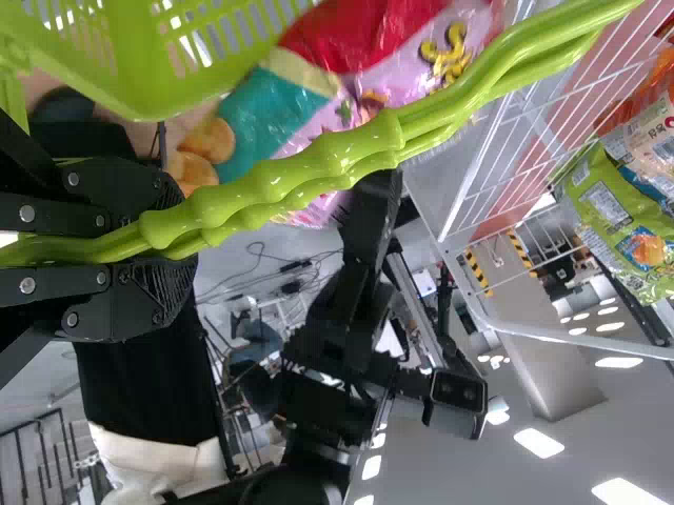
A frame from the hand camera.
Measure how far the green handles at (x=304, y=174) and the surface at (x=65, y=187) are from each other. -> roughly 7.3 cm
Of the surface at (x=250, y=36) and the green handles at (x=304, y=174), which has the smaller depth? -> the green handles at (x=304, y=174)
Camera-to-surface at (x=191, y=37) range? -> roughly 29.5 cm
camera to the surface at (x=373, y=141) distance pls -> roughly 13.1 cm
